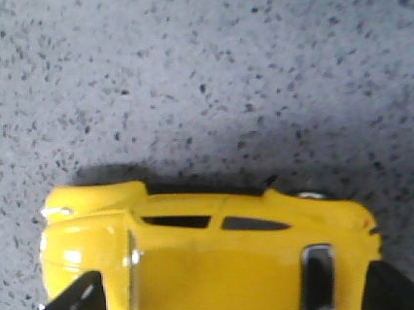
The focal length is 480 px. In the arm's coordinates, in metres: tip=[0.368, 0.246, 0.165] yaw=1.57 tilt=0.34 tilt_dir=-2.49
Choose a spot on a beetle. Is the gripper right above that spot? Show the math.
Beetle: pixel (217, 275)
Where the gripper would land: (250, 292)
Offset right in the picture ≈ -0.008 m
Offset up in the picture ≈ 0.004 m
Picture right, in the arm's axes = (cos(yaw), sin(yaw)) = (cos(1.57), sin(1.57)) = (0.001, 1.000)
Picture up, in the arm's axes = (-sin(yaw), cos(yaw)) = (-1.000, 0.001)
Move = offset right × picture right + offset up × picture up = -0.008 × (0.001, 1.000) + 0.004 × (-1.000, 0.001) = (-0.004, -0.008) m
Target = tip + move = (0.368, 0.246) + (-0.004, -0.008) = (0.364, 0.238) m
Distance to move = √((-0.004)² + (-0.008)²) = 0.009 m
Lined up (within 0.02 m)? 0.009 < 0.02, so yes
